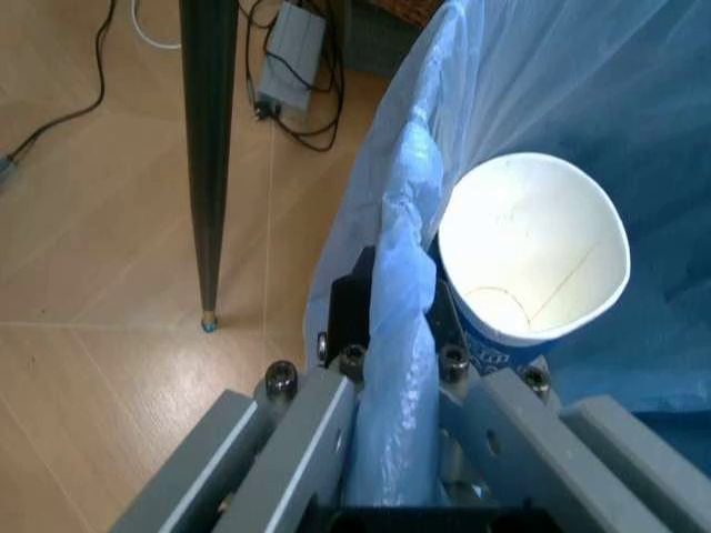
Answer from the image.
> I'd like the distance from the camera to point (212, 109).
[A] 59 cm
[B] 21 cm
[C] 35 cm
[D] 99 cm
C
> Give an estimate of the distance between point (117, 132) and point (282, 36).
[A] 30 cm
[B] 46 cm
B
> How far does point (157, 238) lie from the point of view of this shot?
[A] 23 cm
[B] 12 cm
[C] 82 cm
[D] 43 cm
C
> How much is the distance from point (212, 109) to point (157, 238)?
[A] 122 cm
[B] 57 cm
B
> How far apart are point (12, 391) and point (106, 132) in real space, point to point?
[A] 80 cm
[B] 46 cm
B
> Give me the depth of point (106, 132).
[A] 24 cm
[B] 46 cm
[C] 85 cm
C
